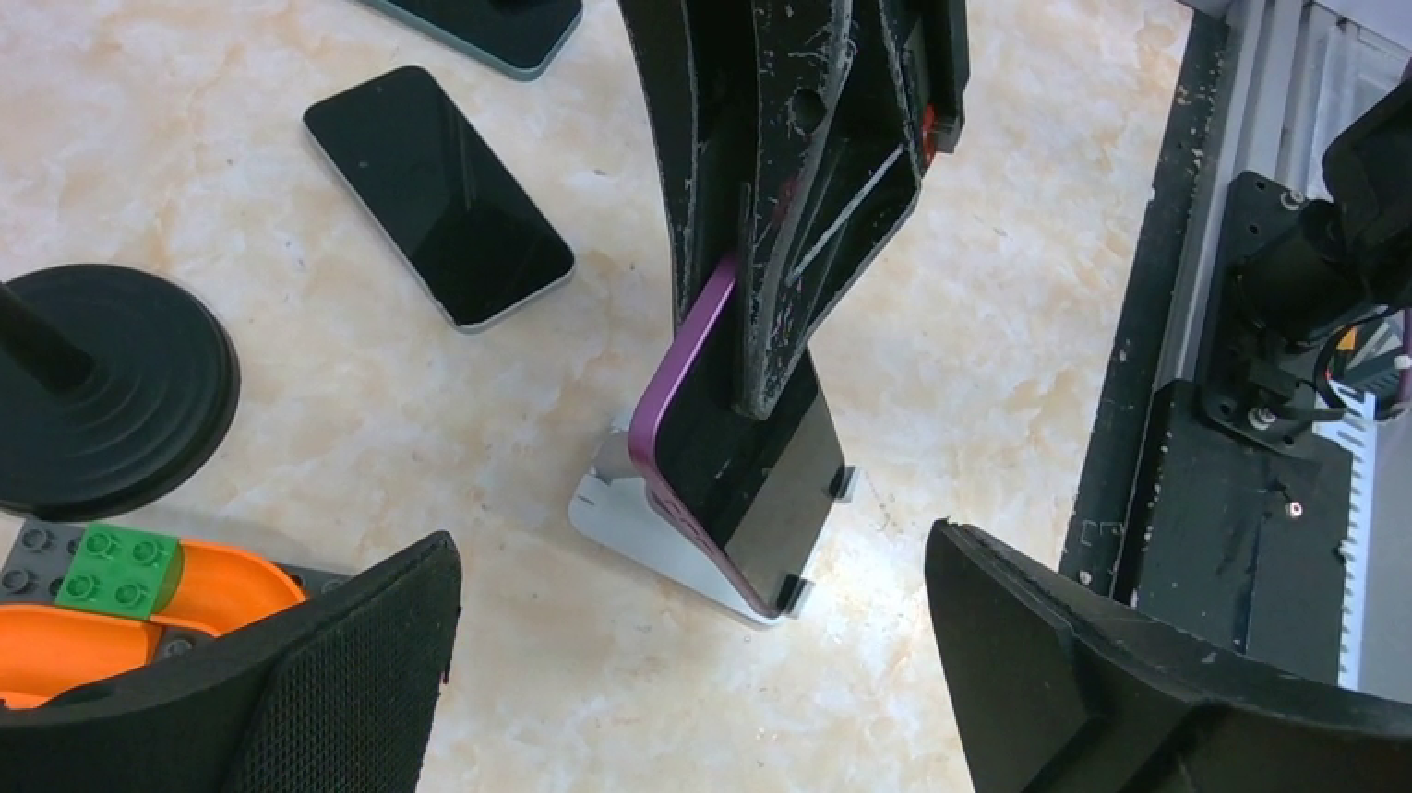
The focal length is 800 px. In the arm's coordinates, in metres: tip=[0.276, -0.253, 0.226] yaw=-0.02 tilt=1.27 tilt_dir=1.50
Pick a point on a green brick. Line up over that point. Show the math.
Green brick: pixel (122, 579)
Going straight down, the gripper lands at: (624, 677)
Gap right in the picture ≈ -0.187 m
Gap up in the picture ≈ 0.026 m
Picture right, in the arm's axes = (cos(yaw), sin(yaw)) = (cos(-0.02), sin(-0.02)) = (1.000, -0.020)
Picture up, in the arm's axes = (-sin(yaw), cos(yaw)) = (0.020, 1.000)
Move = gap right × picture right + gap up × picture up = -0.187 × (1.000, -0.020) + 0.026 × (0.020, 1.000) = (-0.186, 0.030) m
New position = tip + move = (0.276, -0.253) + (-0.186, 0.030) = (0.090, -0.223) m
Length of the move = √((-0.186)² + 0.030²) = 0.188 m
Already lined up (within 0.02 m)? 0.188 ≥ 0.02, so no
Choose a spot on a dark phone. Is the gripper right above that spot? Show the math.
Dark phone: pixel (469, 231)
Going straight down, the gripper lands at: (624, 677)
Gap right in the picture ≈ -0.085 m
Gap up in the picture ≈ 0.208 m
Picture right, in the arm's axes = (cos(yaw), sin(yaw)) = (cos(-0.02), sin(-0.02)) = (1.000, -0.020)
Picture up, in the arm's axes = (-sin(yaw), cos(yaw)) = (0.020, 1.000)
Move = gap right × picture right + gap up × picture up = -0.085 × (1.000, -0.020) + 0.208 × (0.020, 1.000) = (-0.081, 0.210) m
New position = tip + move = (0.276, -0.253) + (-0.081, 0.210) = (0.195, -0.043) m
Length of the move = √((-0.081)² + 0.210²) = 0.225 m
Lined up (within 0.02 m)? 0.225 ≥ 0.02, so no
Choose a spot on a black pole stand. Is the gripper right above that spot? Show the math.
Black pole stand: pixel (78, 373)
Going straight down, the gripper lands at: (624, 677)
Gap right in the picture ≈ -0.224 m
Gap up in the picture ≈ 0.109 m
Picture right, in the arm's axes = (cos(yaw), sin(yaw)) = (cos(-0.02), sin(-0.02)) = (1.000, -0.020)
Picture up, in the arm's axes = (-sin(yaw), cos(yaw)) = (0.020, 1.000)
Move = gap right × picture right + gap up × picture up = -0.224 × (1.000, -0.020) + 0.109 × (0.020, 1.000) = (-0.222, 0.113) m
New position = tip + move = (0.276, -0.253) + (-0.222, 0.113) = (0.054, -0.140) m
Length of the move = √((-0.222)² + 0.113²) = 0.249 m
Lined up (within 0.02 m)? 0.249 ≥ 0.02, so no
